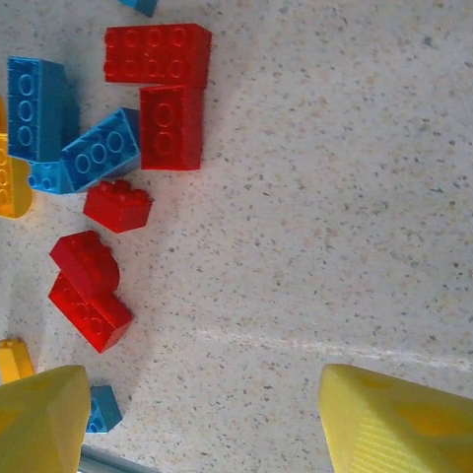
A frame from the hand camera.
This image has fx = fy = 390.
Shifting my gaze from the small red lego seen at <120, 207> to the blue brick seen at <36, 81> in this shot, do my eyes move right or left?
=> left
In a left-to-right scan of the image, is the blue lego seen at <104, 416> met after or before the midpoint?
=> before
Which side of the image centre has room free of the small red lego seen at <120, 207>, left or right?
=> right
